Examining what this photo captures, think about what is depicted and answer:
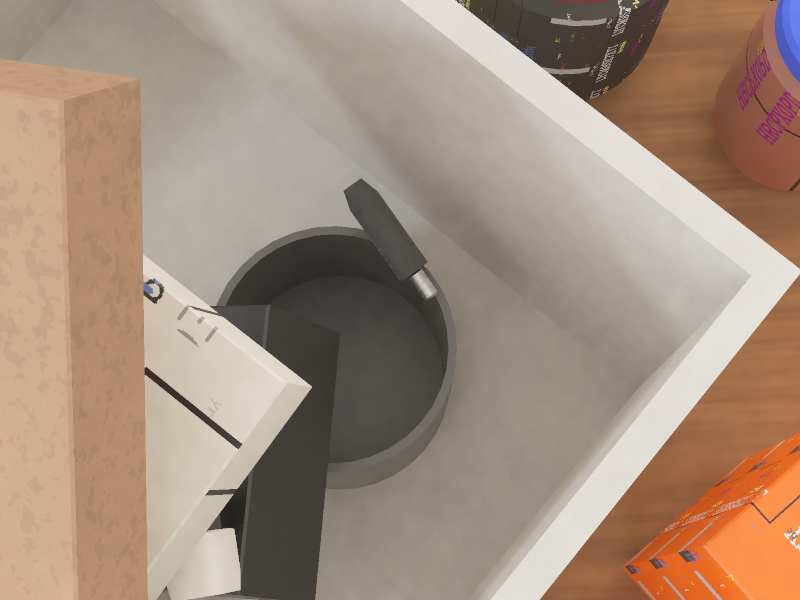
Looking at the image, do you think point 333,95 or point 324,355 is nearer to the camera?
point 324,355

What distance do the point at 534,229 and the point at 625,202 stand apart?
0.317 feet

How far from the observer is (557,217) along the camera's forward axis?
52.8 centimetres

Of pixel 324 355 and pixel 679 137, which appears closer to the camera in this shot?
pixel 324 355

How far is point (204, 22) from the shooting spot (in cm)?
65.2

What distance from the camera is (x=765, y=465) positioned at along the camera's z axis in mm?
548

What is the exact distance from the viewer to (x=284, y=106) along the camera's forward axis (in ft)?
2.220

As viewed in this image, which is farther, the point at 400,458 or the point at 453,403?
the point at 453,403

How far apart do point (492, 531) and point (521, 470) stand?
2.6 centimetres

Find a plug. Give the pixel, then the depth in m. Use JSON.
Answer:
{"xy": [388, 236], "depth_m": 0.573}

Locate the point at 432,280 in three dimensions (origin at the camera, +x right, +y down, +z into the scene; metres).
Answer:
(0.012, -0.007, 0.585)

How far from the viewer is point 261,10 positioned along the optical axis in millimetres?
573

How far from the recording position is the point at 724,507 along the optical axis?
1.730ft

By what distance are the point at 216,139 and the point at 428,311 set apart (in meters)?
0.120

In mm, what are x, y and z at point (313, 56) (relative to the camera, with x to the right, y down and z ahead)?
(-30, -85, 576)

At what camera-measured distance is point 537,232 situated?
0.561m

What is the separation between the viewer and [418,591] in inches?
25.15

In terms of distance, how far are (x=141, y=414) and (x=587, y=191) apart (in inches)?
6.02
